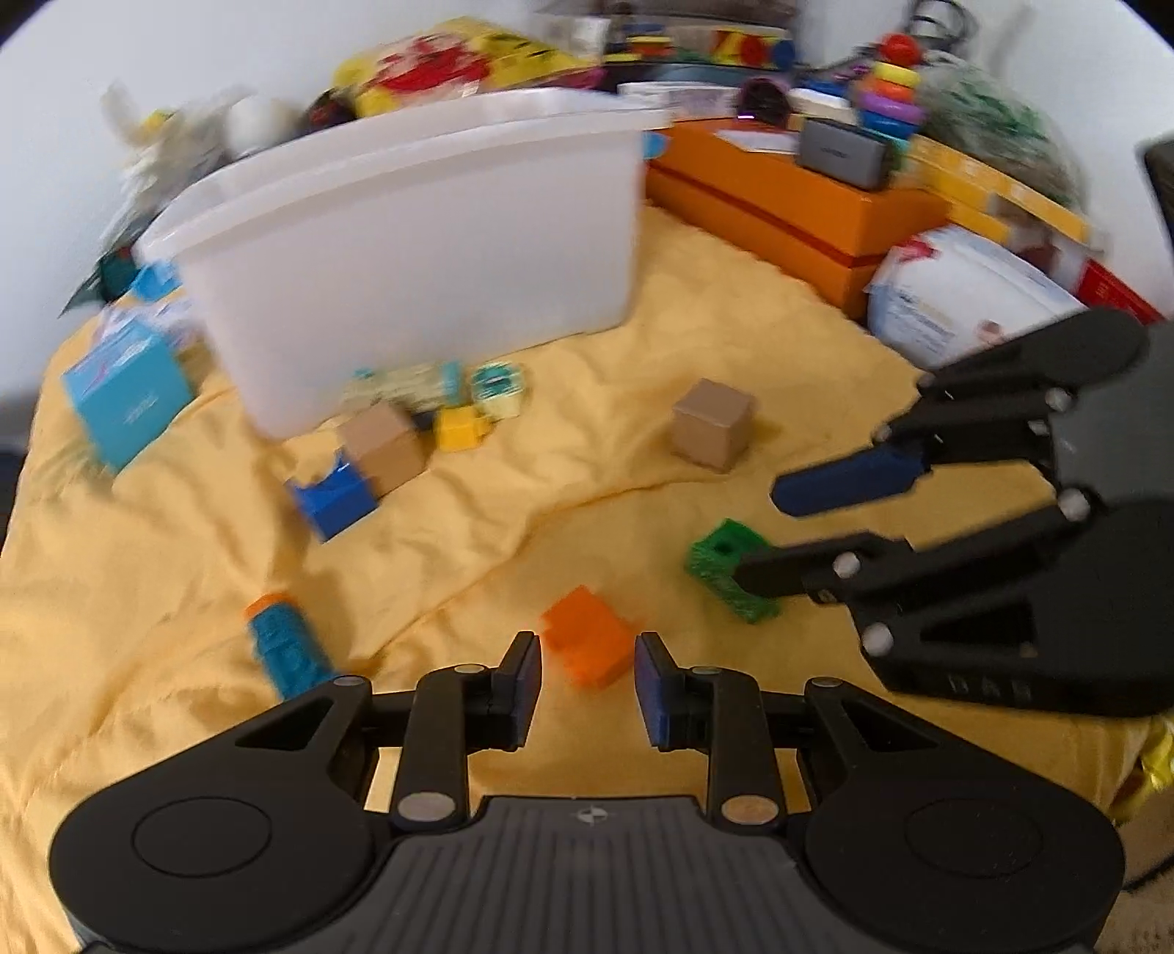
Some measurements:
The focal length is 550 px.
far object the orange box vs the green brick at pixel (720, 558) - the orange box
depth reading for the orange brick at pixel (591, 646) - 0.183 metres
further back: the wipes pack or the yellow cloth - the wipes pack
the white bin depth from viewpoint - 0.232 metres
